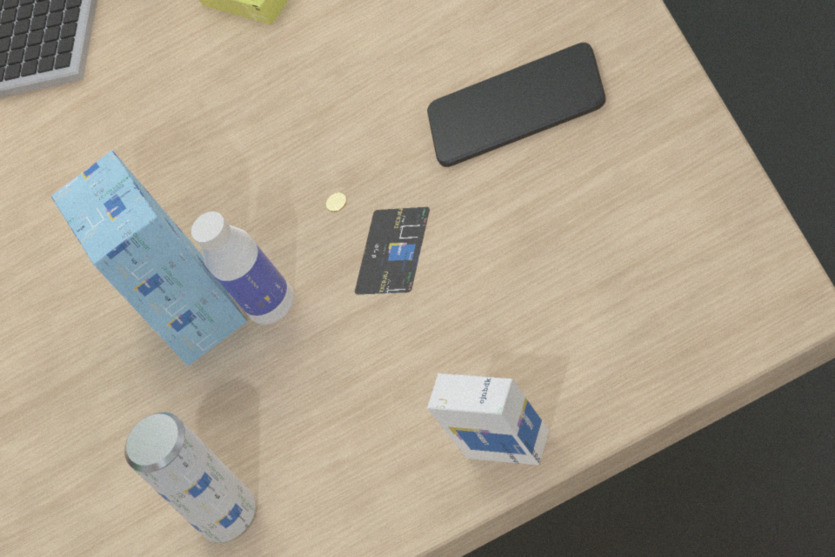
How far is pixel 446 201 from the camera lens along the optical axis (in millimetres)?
1950

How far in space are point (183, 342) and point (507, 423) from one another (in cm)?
35.5

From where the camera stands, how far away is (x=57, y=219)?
6.968ft

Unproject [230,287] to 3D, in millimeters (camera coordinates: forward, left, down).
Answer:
(1910, 157, 8)

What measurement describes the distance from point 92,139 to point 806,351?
0.768 metres

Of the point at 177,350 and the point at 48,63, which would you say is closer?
the point at 177,350

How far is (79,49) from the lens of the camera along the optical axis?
221.8 cm

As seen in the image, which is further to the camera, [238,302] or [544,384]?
[238,302]

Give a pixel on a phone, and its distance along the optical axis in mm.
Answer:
(516, 104), 1967 mm

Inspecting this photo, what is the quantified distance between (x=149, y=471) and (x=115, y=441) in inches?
8.28

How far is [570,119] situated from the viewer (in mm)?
1941

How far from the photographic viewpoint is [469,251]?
1.911 meters

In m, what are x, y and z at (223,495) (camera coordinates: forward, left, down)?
(1.806, 0.154, 0.173)

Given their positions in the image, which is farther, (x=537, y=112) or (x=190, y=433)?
(x=537, y=112)

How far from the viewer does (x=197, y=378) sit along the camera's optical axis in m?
1.954

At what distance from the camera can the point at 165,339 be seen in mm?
1930

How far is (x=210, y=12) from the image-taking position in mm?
2194

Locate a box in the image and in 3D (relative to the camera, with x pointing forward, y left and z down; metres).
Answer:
(148, 258), at (1.861, 0.221, -0.017)

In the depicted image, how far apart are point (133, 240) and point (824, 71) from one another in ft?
4.484
